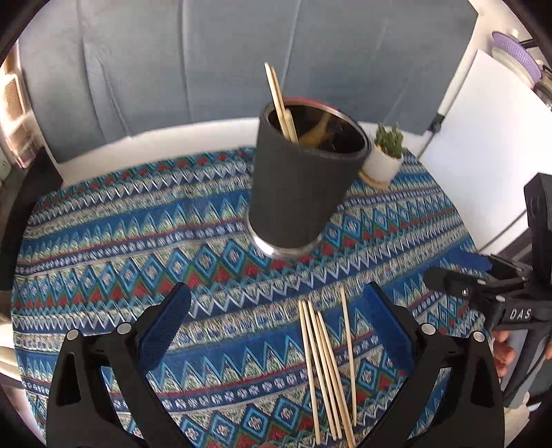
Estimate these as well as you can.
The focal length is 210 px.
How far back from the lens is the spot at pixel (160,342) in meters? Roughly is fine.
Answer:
Depth: 0.07 metres.
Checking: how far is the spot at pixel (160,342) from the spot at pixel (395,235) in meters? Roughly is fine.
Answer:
Best guess: 0.37 metres.
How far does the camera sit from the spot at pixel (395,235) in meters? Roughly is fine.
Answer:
Roughly 0.33 metres.
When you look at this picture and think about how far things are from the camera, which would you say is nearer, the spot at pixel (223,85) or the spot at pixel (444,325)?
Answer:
It looks like the spot at pixel (444,325) is nearer.
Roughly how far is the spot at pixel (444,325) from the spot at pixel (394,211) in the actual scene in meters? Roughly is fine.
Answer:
I get 0.24 metres.
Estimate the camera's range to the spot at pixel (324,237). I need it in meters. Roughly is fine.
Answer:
Roughly 0.30 metres from the viewpoint.
